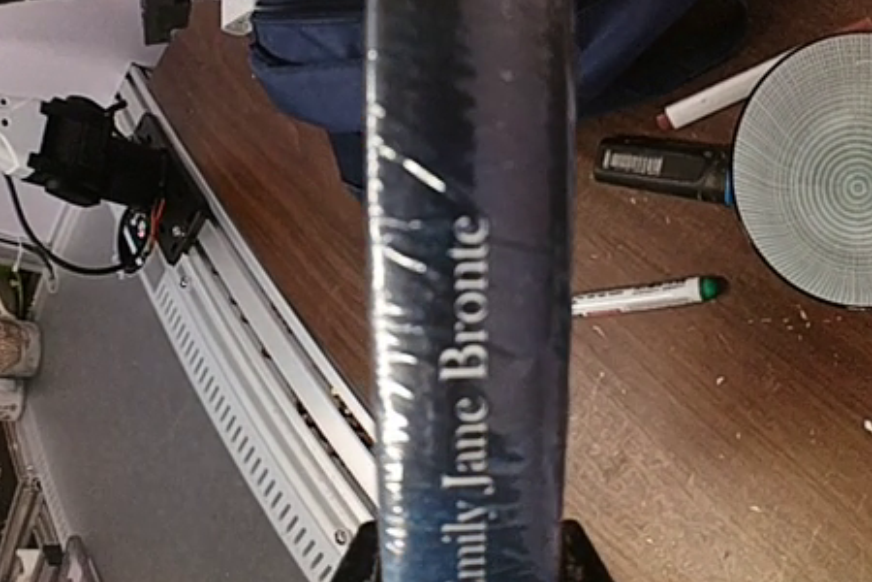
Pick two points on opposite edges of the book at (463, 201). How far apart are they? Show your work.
Actual size ~ 1.8 cm
Opposite edges: (364, 205), (571, 197)
Size in the image = sqrt((571 - 364)**2 + (205 - 197)**2) = 207 px
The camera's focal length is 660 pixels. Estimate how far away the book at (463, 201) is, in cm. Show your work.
Distance = focal length * actual size / size in the image = 660 * 1.8 / 207 = 5.7 cm
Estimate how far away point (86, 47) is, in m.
0.687
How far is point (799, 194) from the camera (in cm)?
25.1
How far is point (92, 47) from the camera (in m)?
0.691
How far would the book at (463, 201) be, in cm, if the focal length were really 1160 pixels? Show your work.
Distance = focal length * actual size / size in the image = 1160 * 1.8 / 207 = 10.1 cm
